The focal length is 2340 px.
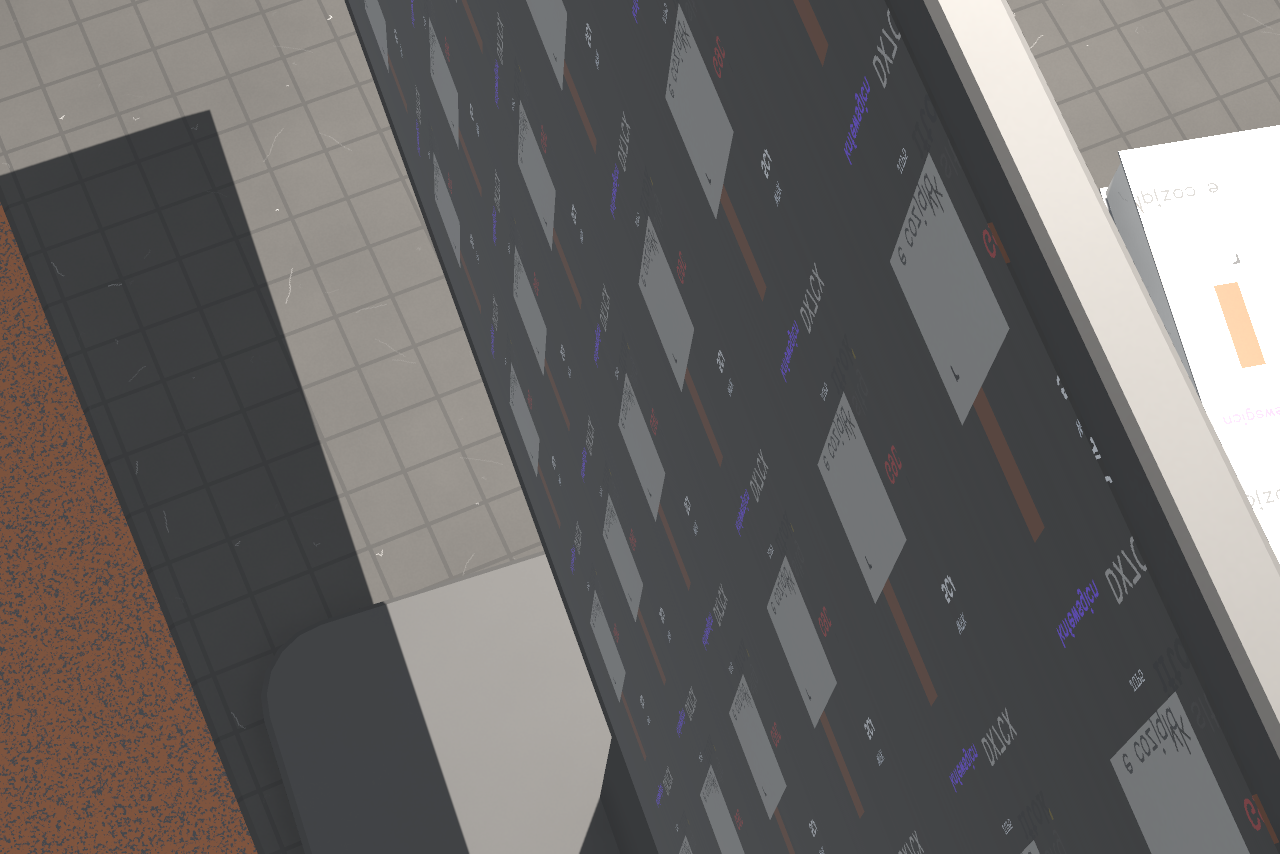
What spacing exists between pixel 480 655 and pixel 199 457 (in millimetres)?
117

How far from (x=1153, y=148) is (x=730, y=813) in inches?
16.42

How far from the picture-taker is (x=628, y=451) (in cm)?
45.2

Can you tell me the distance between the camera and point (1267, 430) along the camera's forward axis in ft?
2.52

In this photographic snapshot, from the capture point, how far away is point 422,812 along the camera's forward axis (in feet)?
2.35

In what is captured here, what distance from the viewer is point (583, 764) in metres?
0.73

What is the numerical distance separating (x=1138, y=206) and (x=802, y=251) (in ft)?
1.72

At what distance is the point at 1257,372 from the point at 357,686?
31.2cm

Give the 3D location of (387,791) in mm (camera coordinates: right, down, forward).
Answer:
(-78, 112, 719)

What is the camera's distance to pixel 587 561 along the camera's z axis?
54.2cm

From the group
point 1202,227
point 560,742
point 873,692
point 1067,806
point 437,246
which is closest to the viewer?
point 1067,806

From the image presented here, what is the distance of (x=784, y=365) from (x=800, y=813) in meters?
0.11

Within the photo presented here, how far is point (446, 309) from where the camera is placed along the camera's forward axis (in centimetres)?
79.5

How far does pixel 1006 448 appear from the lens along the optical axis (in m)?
0.25

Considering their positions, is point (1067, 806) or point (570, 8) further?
point (570, 8)

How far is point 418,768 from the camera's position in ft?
2.37

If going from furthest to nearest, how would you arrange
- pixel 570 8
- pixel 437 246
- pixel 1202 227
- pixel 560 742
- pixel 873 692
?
pixel 1202 227 → pixel 560 742 → pixel 437 246 → pixel 570 8 → pixel 873 692

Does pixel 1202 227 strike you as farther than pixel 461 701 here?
Yes

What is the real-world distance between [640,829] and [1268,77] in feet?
1.26

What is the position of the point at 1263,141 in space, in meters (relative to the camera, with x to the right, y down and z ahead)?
(0.216, -0.099, 0.811)

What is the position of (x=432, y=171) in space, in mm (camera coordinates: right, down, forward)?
(-53, -65, 598)

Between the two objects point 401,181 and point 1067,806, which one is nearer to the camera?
point 1067,806

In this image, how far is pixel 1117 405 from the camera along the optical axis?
216 millimetres
